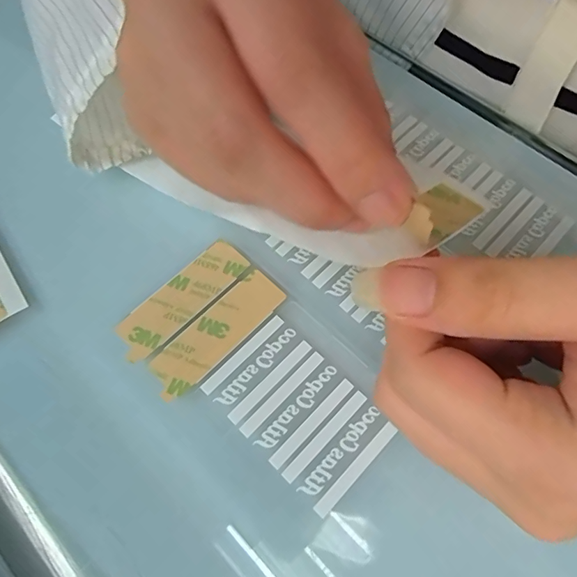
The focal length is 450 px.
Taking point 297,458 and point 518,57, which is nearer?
point 297,458

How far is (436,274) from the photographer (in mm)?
112

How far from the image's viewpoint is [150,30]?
0.363 feet

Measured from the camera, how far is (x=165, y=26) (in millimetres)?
108

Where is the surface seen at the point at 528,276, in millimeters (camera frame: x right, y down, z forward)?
(55, -3, 104)

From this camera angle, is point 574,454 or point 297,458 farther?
point 297,458

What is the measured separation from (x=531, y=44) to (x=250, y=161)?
6.76 inches

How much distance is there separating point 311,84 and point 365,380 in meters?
0.11

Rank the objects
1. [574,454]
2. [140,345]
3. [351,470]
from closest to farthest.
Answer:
1. [574,454]
2. [351,470]
3. [140,345]

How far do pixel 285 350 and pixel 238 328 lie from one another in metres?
0.02

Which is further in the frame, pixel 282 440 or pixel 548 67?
pixel 548 67

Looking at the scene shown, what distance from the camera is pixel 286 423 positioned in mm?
167

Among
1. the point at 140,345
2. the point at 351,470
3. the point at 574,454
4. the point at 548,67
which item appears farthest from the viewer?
the point at 548,67

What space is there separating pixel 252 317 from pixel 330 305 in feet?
0.11

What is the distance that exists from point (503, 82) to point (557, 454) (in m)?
0.19

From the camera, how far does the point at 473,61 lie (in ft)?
0.73

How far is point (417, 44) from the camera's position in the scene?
0.773ft

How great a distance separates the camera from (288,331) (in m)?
0.18

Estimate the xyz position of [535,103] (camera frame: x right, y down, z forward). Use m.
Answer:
(0.118, -0.088, 0.216)

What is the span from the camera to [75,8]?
0.605 feet

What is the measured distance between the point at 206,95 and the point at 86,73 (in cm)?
11.2

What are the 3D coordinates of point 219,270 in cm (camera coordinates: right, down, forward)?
(-3.0, -0.8, 19.5)

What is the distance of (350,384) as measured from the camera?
17.3cm
